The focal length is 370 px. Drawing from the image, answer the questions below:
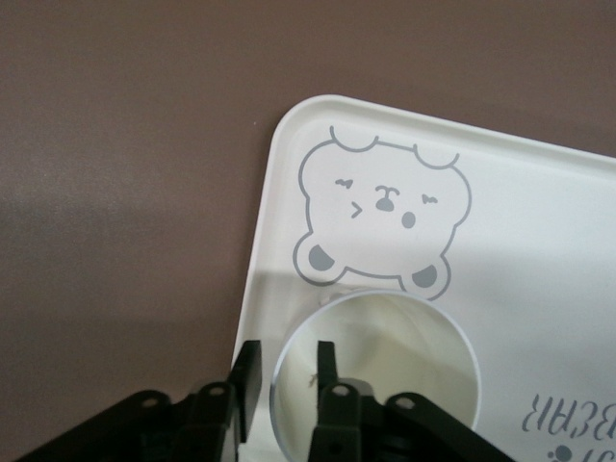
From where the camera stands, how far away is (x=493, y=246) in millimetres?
224

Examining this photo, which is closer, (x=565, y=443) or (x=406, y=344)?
(x=406, y=344)

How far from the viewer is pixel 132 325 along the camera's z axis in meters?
0.20

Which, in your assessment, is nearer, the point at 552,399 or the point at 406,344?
the point at 406,344

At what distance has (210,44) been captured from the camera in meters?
0.21

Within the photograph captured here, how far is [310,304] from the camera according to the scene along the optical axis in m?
0.21

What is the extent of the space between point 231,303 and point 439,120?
15.5cm

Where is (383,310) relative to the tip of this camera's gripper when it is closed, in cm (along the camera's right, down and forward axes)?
(5.0, -2.1, 4.0)

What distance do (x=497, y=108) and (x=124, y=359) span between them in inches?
10.29

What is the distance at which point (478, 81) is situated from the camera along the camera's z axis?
0.23 metres

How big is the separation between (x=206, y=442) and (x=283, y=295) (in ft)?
0.40

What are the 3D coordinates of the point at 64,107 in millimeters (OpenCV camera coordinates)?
(-132, -69, 199)

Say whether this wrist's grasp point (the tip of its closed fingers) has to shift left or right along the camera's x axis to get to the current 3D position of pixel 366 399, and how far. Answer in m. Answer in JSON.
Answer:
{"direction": "right", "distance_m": 0.028}

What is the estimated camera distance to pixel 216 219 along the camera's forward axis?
20.8 centimetres

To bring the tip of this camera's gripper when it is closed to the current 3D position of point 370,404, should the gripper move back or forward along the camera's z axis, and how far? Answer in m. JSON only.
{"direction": "back", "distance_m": 0.046}

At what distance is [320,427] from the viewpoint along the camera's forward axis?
0.09 metres

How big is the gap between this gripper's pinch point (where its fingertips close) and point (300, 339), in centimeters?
4.1

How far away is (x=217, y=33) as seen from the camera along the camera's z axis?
0.21 m

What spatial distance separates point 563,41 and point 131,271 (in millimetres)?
293

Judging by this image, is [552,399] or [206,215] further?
[552,399]

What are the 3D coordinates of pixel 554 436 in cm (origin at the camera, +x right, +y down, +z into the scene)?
(15.0, 12.4, 22.8)

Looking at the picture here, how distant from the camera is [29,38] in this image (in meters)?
0.20

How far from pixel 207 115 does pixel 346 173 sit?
0.09m

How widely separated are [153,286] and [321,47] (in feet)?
0.54

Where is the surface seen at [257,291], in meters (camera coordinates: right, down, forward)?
(-0.030, 0.031, 0.207)
